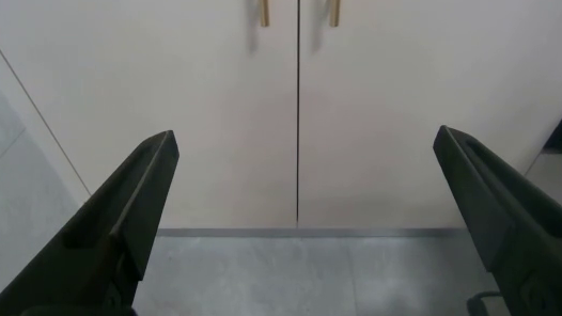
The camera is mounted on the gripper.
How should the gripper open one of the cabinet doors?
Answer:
Grasp its handle and pull gently
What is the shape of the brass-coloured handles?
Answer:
Slender, straight bars
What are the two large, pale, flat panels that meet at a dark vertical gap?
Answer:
Cabinet doors
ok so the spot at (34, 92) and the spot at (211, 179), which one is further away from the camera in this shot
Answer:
the spot at (211, 179)
